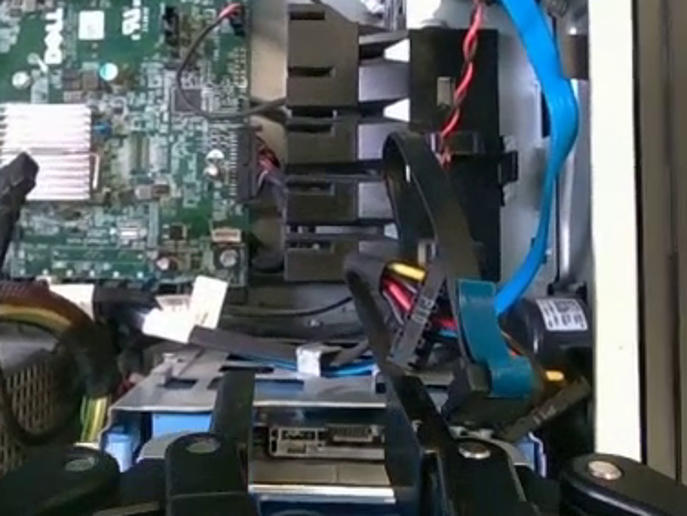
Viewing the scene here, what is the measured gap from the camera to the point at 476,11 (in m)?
0.184

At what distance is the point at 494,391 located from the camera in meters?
0.148

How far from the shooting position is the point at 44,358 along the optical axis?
0.300 meters

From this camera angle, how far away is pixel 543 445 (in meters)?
0.196

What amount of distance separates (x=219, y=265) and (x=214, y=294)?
59 mm

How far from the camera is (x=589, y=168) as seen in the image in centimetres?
18.3

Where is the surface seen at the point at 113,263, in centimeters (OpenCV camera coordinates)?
(-10.6, 0.3, 32.4)

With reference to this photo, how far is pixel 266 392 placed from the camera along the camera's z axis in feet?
0.711

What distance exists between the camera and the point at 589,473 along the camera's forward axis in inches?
4.35

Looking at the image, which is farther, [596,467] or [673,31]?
[673,31]

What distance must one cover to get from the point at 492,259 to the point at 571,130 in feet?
0.223

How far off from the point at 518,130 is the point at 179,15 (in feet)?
0.555

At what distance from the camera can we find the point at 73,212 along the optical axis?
0.322m

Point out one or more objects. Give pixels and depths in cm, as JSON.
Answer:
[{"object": "blue ribbon", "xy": [562, 119], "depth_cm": 18.4}]

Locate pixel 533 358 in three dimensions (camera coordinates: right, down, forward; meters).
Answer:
(0.052, 0.027, 0.208)

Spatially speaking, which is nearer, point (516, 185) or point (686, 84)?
point (686, 84)

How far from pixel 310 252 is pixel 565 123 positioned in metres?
0.101
